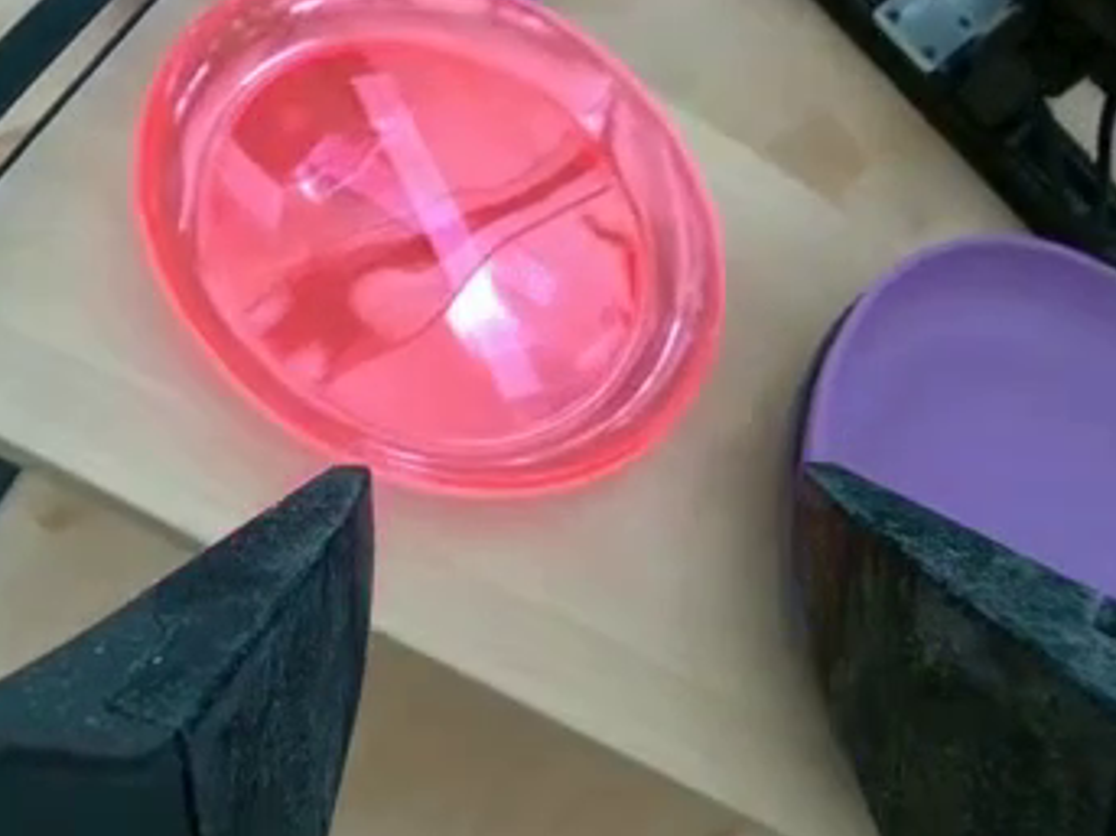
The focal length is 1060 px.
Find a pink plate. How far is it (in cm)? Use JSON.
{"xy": [424, 219], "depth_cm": 28.1}
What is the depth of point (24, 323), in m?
0.23
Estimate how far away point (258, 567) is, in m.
0.08
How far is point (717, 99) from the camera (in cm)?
57.7
